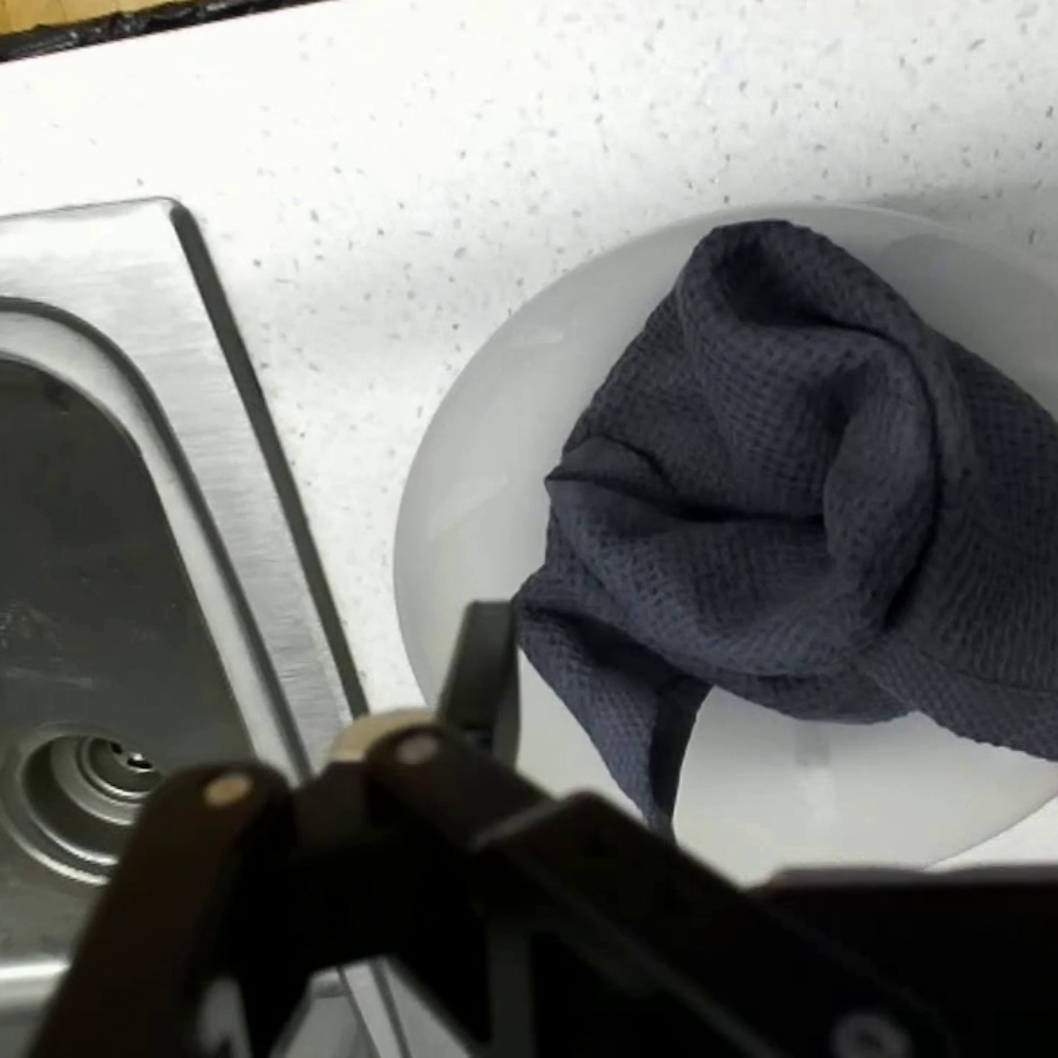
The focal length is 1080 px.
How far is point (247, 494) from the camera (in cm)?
35.8
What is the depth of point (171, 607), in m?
0.418
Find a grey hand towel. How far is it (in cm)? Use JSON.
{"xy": [839, 523], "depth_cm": 26.6}
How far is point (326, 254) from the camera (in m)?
0.328
